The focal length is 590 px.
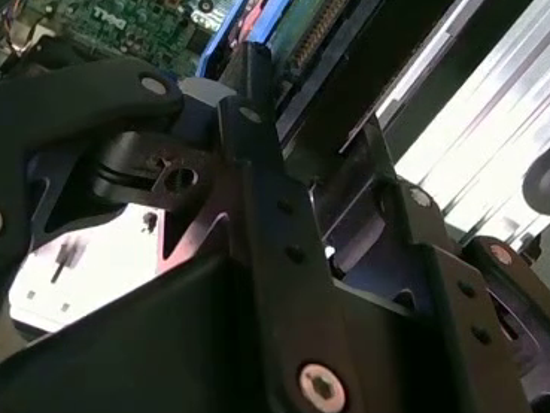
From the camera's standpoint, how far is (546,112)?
516 millimetres

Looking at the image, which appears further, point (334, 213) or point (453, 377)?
point (334, 213)

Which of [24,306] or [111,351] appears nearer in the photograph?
[111,351]

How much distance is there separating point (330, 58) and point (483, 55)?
19.6 centimetres

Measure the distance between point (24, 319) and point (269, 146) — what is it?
658 mm

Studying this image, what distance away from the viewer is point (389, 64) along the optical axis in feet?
0.428

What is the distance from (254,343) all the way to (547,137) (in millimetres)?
529

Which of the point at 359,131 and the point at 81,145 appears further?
the point at 359,131

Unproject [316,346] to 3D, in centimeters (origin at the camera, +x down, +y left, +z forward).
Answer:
(1.7, -0.5, 7.4)

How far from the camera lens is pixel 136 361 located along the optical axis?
0.223 feet

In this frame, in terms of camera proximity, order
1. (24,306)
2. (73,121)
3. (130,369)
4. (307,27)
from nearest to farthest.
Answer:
(130,369)
(73,121)
(307,27)
(24,306)

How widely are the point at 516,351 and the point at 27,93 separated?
97 millimetres

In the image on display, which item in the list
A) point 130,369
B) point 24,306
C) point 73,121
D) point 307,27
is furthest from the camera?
point 24,306

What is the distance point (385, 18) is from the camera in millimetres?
124

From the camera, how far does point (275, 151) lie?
0.355 feet

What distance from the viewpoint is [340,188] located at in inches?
5.46

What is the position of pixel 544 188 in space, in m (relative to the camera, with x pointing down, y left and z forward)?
(-0.017, -0.250, 0.555)

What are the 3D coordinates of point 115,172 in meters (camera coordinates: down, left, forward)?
(-0.006, 0.029, 0.105)

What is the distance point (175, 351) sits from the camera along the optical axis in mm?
72

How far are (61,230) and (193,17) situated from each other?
37.3 cm

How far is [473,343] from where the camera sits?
0.288 feet

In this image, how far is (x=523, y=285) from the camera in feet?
0.381

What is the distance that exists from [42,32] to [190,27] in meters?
0.114
